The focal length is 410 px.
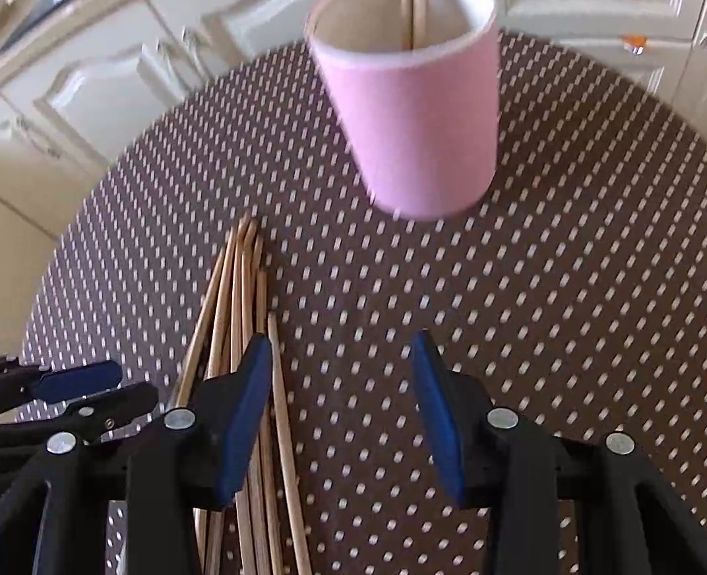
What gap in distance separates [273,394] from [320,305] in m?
0.052

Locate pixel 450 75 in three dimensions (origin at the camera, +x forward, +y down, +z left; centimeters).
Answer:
(12.3, -7.2, -3.4)

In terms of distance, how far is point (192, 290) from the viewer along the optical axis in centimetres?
23.3

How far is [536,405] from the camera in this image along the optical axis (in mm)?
166

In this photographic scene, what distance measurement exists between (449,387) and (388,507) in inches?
4.28

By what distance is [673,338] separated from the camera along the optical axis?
15.5 cm

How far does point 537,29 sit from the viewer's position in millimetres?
425

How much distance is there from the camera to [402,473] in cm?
17.1

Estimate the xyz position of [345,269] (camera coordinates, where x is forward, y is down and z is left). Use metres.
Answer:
(0.213, -0.010, 0.004)

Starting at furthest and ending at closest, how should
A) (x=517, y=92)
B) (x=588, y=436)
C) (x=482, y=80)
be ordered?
(x=517, y=92)
(x=588, y=436)
(x=482, y=80)

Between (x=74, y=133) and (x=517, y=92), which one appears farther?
(x=74, y=133)

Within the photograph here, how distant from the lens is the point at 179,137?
0.942 ft

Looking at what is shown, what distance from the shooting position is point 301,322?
0.685 feet

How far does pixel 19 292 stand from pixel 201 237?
1.069 meters

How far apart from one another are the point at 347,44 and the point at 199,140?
0.168 m

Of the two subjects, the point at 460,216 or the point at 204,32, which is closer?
the point at 460,216

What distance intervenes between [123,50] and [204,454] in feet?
1.968

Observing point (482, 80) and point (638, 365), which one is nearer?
point (482, 80)

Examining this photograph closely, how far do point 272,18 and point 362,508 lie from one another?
0.521 metres

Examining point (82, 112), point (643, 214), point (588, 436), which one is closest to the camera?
point (588, 436)

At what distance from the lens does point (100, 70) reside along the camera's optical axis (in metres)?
0.471

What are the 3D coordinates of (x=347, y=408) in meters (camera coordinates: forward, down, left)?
(0.188, 0.058, 0.002)

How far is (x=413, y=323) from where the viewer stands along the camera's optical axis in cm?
19.5
